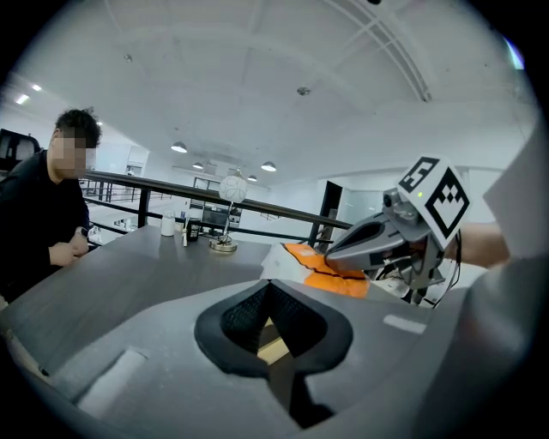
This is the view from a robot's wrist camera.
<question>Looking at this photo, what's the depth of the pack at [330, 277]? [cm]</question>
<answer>15.6cm</answer>
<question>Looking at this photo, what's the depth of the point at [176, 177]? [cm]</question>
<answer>504.0cm</answer>
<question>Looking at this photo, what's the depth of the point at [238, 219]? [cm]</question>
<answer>685.9cm</answer>
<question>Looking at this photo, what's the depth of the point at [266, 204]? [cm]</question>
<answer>92.9cm</answer>
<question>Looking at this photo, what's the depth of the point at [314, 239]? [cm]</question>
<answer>115.8cm</answer>
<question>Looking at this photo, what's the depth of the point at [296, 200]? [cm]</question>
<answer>483.3cm</answer>
